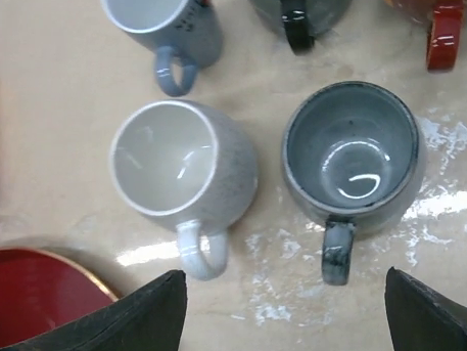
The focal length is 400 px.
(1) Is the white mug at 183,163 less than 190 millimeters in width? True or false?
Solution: True
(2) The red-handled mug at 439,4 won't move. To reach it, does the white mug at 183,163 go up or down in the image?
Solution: Up
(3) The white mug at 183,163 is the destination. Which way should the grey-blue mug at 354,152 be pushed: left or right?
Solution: Left
